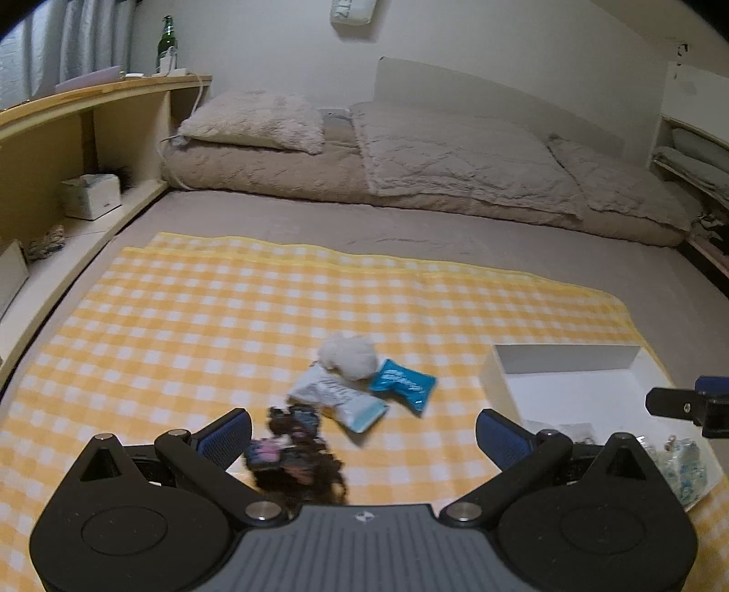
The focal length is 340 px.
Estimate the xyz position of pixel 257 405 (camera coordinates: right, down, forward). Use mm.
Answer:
(-109, 75, 333)

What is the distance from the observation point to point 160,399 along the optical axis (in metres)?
0.305

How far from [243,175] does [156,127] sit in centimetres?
29.6

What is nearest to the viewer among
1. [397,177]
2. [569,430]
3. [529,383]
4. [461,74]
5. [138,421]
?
[138,421]

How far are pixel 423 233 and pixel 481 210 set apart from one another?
0.265 metres

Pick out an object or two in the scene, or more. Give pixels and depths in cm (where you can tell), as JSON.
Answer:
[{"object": "bottle", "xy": [167, 43]}, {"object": "white fluffy ball", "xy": [348, 355], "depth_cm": 36.6}, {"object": "pale packet", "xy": [338, 400], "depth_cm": 33.0}, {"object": "yellow checked cloth", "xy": [228, 319], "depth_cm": 42.1}, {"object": "blue packet", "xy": [403, 380], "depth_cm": 37.7}, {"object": "wooden shelf", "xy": [55, 150]}]

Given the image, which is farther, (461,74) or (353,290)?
(461,74)

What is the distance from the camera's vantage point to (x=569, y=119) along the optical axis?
3.312 ft

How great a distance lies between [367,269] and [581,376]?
1.264ft

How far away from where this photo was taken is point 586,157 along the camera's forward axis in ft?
3.161

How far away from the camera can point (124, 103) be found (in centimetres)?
56.4

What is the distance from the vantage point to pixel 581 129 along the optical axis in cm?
103.4

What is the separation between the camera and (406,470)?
1.004 ft

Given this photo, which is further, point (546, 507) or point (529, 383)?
point (529, 383)

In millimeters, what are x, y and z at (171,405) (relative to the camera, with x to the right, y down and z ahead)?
(-197, 74, 303)

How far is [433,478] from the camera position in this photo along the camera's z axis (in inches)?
11.82

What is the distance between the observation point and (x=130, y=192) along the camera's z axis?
2.140 ft

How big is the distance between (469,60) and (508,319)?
1.019 m
